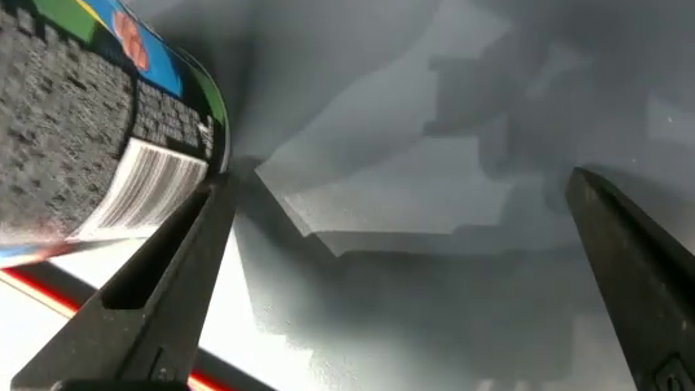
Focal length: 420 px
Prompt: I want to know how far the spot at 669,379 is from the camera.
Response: 7.7 centimeters.

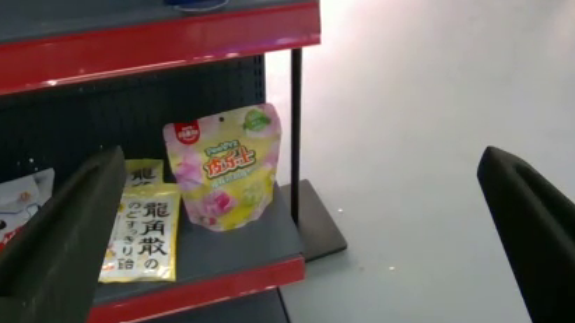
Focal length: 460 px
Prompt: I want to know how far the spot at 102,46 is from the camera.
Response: 39.2 centimeters.

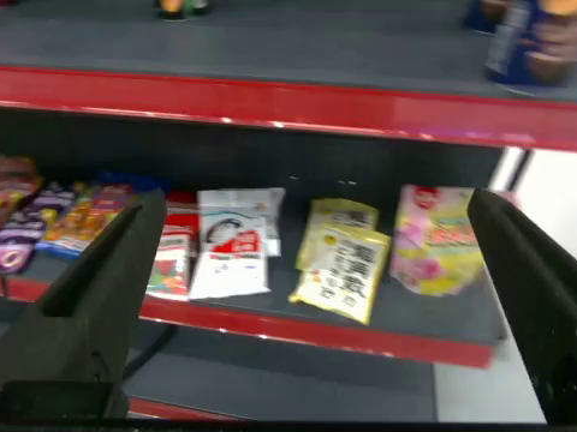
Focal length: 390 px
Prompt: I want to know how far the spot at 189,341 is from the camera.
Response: 106.3 centimeters.

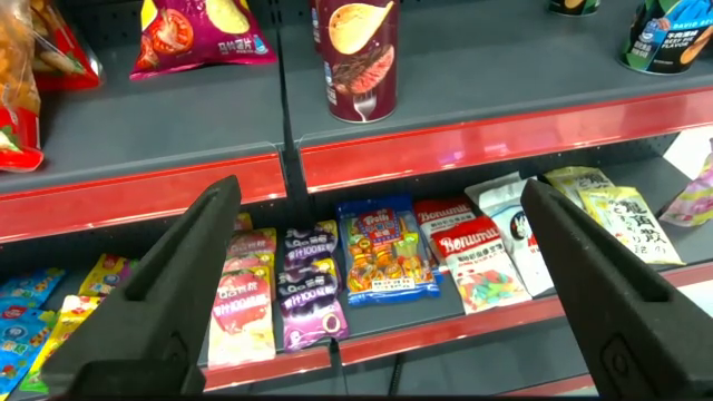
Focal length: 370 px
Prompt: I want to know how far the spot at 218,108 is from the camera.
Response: 36.1 centimeters.

